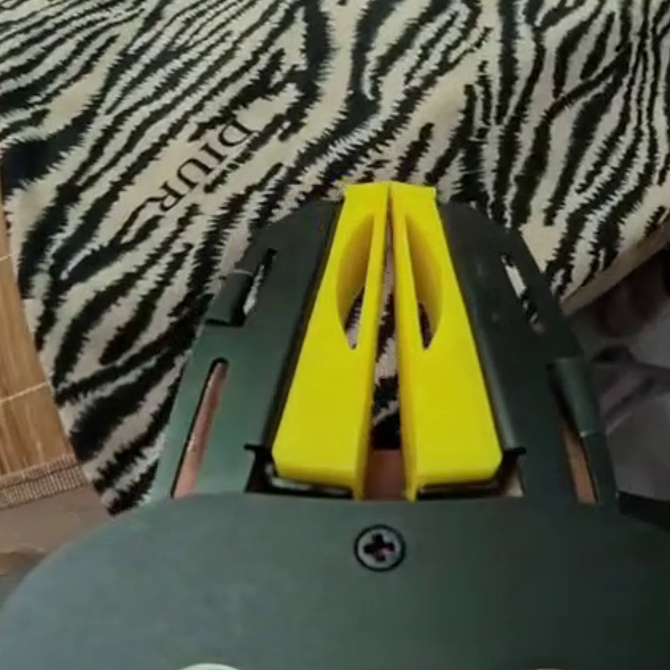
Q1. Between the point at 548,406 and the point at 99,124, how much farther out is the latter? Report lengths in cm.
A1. 14

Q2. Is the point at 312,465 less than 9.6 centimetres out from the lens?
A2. yes

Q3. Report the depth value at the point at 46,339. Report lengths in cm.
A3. 19

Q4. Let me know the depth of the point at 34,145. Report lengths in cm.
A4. 20

